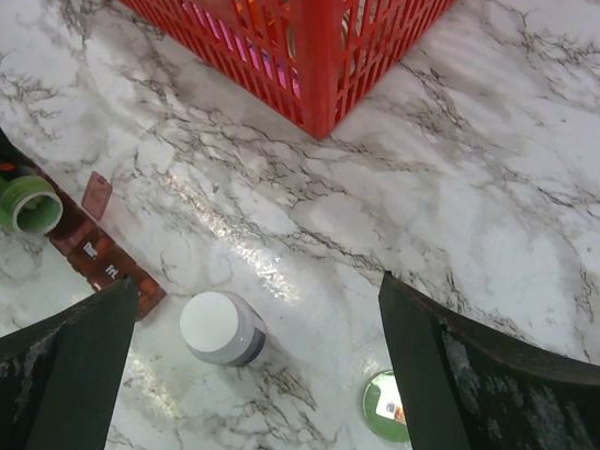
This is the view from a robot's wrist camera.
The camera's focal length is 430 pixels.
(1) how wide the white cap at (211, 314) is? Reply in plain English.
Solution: Looks like 38 mm.
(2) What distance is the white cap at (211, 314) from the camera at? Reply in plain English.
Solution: Roughly 275 mm from the viewpoint.
